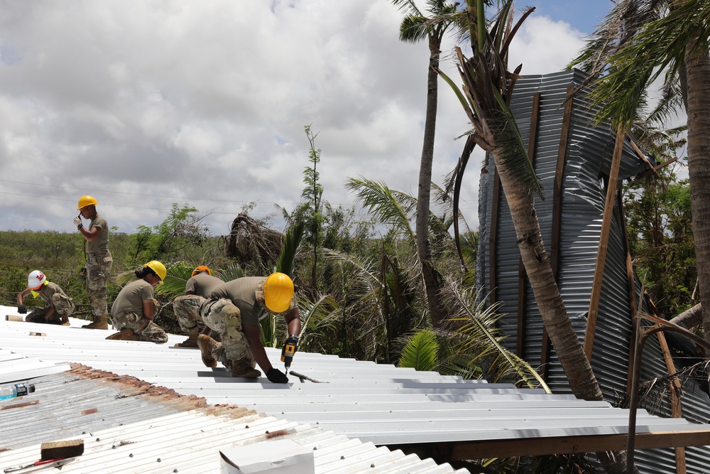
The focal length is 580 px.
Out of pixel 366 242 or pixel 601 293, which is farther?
pixel 366 242

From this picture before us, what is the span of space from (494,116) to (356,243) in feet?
36.3

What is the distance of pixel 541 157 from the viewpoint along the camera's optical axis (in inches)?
383

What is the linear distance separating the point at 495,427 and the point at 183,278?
9758 mm

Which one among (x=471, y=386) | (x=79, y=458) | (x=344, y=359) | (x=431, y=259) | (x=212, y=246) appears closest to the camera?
(x=79, y=458)

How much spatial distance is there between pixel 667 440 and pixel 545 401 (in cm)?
111

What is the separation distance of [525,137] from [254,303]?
20.6 feet

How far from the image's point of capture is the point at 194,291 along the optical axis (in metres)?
7.16

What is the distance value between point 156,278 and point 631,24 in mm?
7666

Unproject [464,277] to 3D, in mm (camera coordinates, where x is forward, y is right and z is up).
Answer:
(13289, 2493, -920)

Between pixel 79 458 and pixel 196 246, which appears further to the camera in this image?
pixel 196 246

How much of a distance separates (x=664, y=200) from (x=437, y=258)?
9724 millimetres

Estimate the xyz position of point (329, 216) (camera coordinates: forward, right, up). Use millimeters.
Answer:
(18688, -805, 658)

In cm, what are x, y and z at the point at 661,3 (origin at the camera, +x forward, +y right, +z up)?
(828, 434, 331)

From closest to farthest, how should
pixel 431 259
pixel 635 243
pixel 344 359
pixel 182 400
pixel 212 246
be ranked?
pixel 182 400 < pixel 344 359 < pixel 431 259 < pixel 212 246 < pixel 635 243

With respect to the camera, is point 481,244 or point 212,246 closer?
point 481,244

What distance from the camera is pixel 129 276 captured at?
51.7 ft

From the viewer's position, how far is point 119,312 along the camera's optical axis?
8.34 meters

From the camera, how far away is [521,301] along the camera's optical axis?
951 cm

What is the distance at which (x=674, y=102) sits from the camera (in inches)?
503

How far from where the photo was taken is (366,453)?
3.10 m

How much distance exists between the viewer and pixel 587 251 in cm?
919

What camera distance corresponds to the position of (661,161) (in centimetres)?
2075
